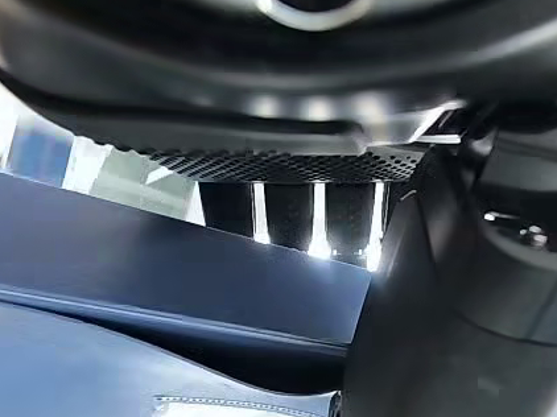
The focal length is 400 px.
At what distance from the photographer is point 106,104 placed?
67mm

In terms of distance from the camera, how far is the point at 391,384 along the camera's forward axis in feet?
0.22

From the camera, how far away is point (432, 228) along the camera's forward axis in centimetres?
5.8

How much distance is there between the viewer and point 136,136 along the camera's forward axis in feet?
0.23

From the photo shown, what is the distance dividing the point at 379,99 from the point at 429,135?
0.061ft

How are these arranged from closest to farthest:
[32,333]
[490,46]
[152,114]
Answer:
[490,46], [152,114], [32,333]

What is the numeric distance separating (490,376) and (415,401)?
0.044 feet

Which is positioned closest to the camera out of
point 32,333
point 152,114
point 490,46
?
point 490,46

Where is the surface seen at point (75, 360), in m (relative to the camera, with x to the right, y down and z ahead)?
(-0.057, 0.044, 0.118)

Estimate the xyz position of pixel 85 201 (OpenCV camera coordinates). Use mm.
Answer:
(-57, -1, 129)

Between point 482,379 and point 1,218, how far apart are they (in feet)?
0.41

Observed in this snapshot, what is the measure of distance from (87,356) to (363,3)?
0.11 meters

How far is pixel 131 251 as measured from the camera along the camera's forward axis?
0.12 m

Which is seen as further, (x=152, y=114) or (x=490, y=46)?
(x=152, y=114)

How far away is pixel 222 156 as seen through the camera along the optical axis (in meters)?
0.09

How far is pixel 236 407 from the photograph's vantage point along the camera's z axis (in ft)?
0.39

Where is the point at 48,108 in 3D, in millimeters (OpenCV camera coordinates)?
(-34, -14, 67)

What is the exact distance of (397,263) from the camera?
6.7 centimetres

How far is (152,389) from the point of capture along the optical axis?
121 millimetres

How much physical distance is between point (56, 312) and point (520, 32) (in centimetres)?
11.6

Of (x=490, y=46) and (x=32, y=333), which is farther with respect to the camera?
(x=32, y=333)

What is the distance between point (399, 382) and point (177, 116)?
57 millimetres
